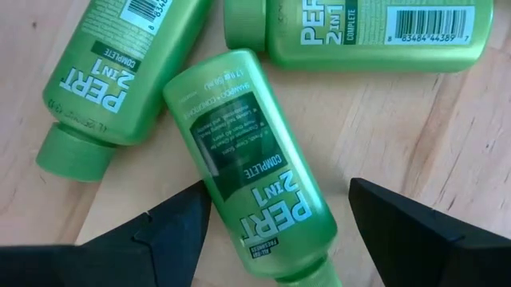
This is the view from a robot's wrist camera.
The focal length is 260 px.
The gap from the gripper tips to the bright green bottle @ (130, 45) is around 0.079 meters.
